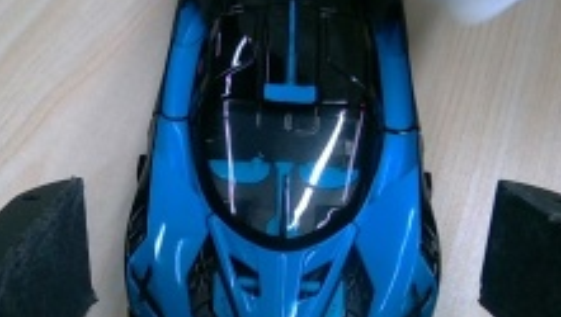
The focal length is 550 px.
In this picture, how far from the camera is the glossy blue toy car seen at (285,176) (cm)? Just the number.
12.5
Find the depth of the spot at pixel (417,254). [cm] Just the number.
11.9
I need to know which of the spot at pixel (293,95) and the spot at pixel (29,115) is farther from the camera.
spot at pixel (29,115)
